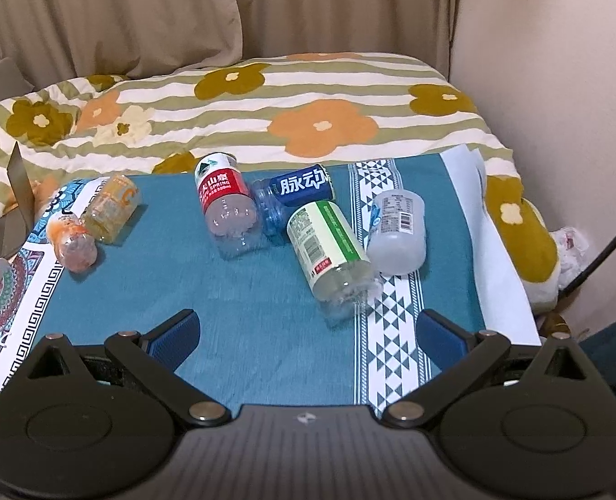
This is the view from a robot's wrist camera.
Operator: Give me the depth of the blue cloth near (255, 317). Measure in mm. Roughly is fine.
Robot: Approximately 333 mm.
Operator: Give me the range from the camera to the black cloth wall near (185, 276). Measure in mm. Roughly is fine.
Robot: I don't see a black cloth wall.
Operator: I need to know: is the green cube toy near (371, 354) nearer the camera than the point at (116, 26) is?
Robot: I can't answer that: there isn't a green cube toy in the photo.
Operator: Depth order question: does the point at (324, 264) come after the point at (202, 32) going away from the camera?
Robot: No.
